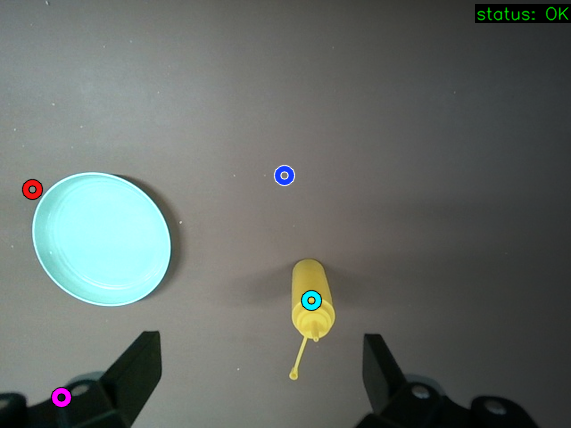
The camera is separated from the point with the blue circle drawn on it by 49 cm.
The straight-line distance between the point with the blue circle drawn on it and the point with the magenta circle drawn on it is 40 cm.
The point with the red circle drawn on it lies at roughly 50 cm from the camera.
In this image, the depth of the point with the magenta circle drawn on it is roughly 10 cm.
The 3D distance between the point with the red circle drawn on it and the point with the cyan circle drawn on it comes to 44 cm.
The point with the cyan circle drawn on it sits 38 cm from the camera.
